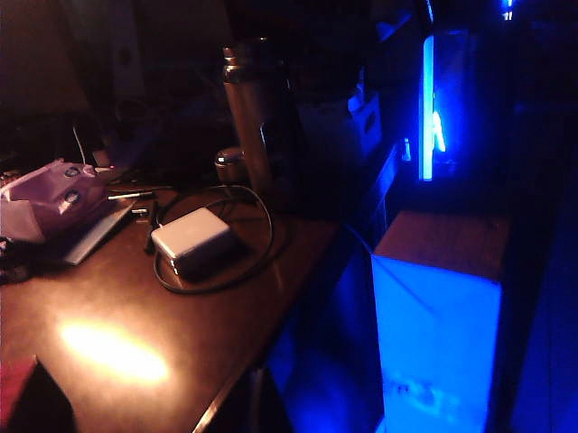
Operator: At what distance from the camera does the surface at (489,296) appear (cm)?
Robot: about 35.8cm
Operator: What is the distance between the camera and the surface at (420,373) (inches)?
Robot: about 17.7in
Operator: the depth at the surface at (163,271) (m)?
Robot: about 0.495m
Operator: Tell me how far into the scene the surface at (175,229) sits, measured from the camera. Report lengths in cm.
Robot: about 51.7cm
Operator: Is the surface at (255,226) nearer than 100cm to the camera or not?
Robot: yep
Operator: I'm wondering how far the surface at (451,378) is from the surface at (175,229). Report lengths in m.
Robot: about 0.358m
